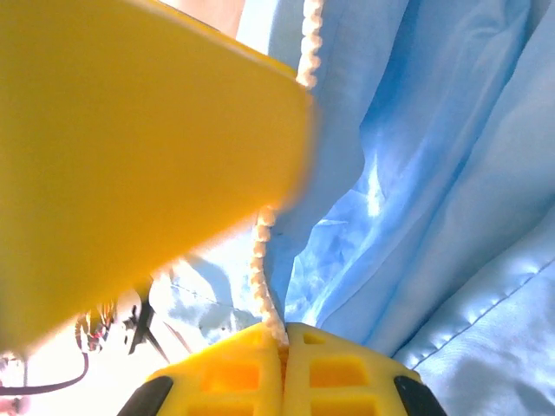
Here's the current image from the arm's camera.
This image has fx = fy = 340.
(1) depth of the surface at (455, 354)
Measure in metres.
Solution: 0.115 m
(2) Is the surface at (507, 99) less than 0.2 m from the camera?
Solution: yes
(3) For this image, determine the depth of the surface at (534, 200). Measure in metres.
Solution: 0.105 m
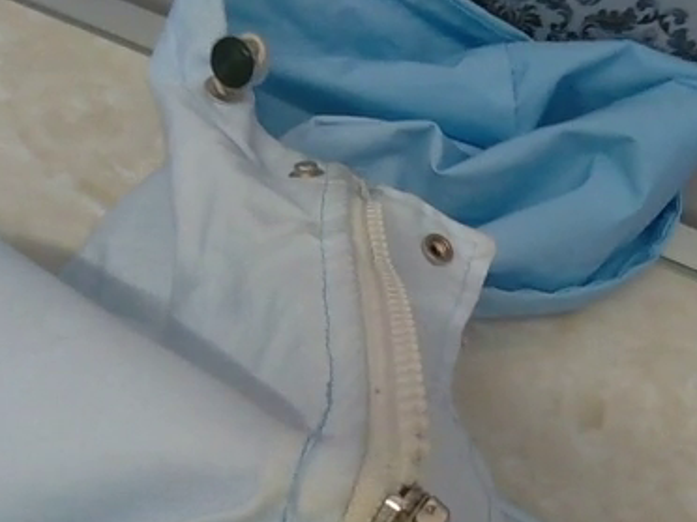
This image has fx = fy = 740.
(4) depth of the surface at (115, 107)
Measure in metres.
Solution: 0.402 m
(5) Is the surface at (587, 317) less than 0.7 m from the camera?
Solution: yes
(6) For this image, determine the depth of the surface at (529, 436). Measure in metres.
Solution: 0.319 m
